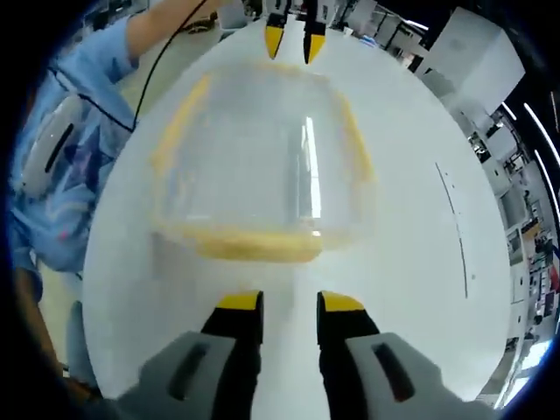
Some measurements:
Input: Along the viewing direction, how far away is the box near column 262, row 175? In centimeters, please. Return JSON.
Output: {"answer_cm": 19.4}
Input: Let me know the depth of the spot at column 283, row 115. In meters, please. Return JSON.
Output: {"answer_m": 0.243}
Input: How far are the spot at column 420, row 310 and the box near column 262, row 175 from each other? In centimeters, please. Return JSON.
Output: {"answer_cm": 25.9}
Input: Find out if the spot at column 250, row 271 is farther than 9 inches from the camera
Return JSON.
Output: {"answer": false}
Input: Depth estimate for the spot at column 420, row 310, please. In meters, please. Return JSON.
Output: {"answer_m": 0.169}
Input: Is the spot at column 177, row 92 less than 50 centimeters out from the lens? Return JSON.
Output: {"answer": true}
